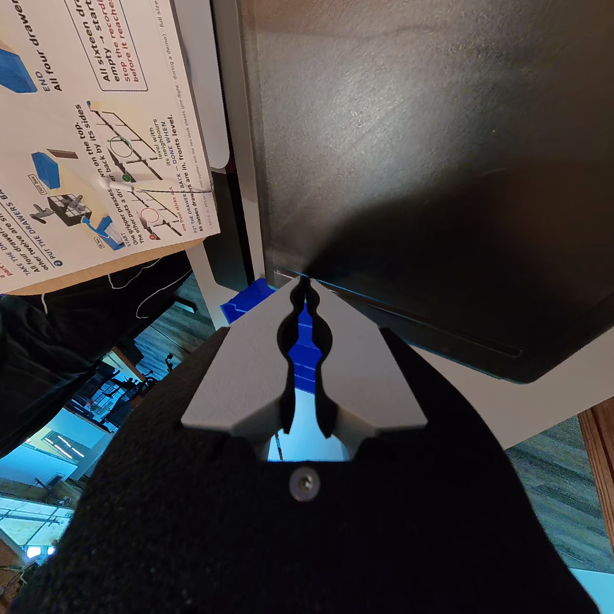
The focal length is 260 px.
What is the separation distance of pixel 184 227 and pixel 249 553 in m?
0.32

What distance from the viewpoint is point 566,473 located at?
5.394ft

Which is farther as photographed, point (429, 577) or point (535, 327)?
point (535, 327)

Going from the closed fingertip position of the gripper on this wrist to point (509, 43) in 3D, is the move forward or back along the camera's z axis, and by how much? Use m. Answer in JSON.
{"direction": "back", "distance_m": 0.088}

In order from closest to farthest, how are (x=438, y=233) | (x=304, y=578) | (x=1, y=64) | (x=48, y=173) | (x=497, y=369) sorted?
(x=304, y=578)
(x=438, y=233)
(x=497, y=369)
(x=1, y=64)
(x=48, y=173)

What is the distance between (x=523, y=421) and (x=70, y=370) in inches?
57.52

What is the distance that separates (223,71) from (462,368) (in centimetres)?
53.8

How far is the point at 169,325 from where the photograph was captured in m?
2.97

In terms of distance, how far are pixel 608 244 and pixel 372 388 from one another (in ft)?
0.29

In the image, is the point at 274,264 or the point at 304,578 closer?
the point at 304,578

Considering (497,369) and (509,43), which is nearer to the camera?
(509,43)

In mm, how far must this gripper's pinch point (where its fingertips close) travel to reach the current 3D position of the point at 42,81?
244

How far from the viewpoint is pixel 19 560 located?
368.5 centimetres

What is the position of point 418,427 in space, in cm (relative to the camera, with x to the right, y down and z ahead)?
(2.8, 3.0, 6.4)

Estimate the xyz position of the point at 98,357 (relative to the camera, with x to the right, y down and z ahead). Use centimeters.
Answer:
(-93.9, 22.6, 116.1)

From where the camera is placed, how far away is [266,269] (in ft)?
0.53

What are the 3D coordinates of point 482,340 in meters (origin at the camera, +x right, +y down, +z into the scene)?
(0.085, 0.016, 0.125)

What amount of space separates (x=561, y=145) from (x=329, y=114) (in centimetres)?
7.0

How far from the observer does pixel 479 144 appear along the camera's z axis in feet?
0.26

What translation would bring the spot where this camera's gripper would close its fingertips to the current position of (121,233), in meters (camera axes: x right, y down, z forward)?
(-0.197, -0.063, 0.120)

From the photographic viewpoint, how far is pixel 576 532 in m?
2.03

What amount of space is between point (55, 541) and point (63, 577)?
24.710ft

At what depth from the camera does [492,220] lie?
0.299ft

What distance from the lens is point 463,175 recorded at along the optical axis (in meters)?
0.09

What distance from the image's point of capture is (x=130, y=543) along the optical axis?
0.139 ft

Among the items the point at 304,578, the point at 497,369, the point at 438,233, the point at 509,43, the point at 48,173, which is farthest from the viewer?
the point at 48,173

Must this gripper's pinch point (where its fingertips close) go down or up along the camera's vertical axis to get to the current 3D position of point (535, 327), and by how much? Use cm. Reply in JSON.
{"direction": "down", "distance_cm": 2.3}
